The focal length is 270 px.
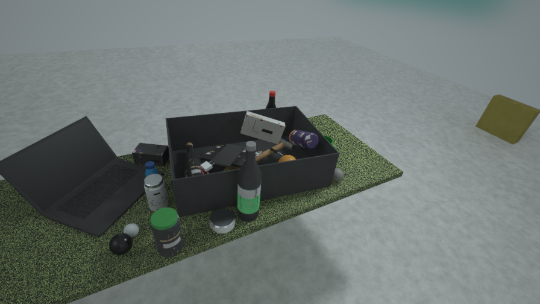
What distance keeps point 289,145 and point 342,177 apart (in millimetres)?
255

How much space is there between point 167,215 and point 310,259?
44.04 inches

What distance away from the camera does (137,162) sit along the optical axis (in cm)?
114.2

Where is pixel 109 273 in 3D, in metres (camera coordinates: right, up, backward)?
(-0.447, -0.339, -0.763)

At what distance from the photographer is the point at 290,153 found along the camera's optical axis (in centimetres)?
129.0

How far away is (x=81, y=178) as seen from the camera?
3.312ft

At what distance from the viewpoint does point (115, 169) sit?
109.4 cm

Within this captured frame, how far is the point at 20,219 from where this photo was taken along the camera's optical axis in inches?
34.75

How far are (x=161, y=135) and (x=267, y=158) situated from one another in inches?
66.41

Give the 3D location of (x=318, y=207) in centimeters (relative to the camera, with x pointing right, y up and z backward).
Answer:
(18.8, -21.4, -105.9)

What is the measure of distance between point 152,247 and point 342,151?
3.032 ft

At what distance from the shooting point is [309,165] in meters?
1.011

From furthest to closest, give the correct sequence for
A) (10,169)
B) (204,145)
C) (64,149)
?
(204,145) → (64,149) → (10,169)

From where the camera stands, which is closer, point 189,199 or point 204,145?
point 189,199

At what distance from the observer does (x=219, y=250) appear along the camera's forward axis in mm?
1638

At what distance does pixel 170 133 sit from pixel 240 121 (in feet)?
1.019

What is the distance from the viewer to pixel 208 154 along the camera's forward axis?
1.119 m

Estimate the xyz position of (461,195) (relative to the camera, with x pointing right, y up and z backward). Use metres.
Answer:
(1.554, -0.354, -2.212)

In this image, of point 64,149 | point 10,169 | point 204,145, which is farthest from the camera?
point 204,145

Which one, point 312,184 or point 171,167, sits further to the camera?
point 312,184

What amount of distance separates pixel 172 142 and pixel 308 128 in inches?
23.92

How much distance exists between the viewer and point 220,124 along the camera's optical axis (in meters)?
1.241

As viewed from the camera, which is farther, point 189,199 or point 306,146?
point 306,146
